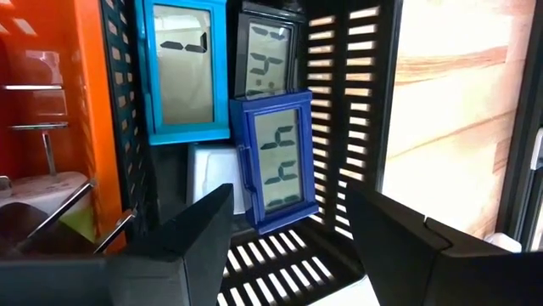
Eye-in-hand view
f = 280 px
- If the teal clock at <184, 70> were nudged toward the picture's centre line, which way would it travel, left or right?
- Right.
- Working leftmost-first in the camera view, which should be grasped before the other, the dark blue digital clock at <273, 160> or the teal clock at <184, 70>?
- The teal clock.
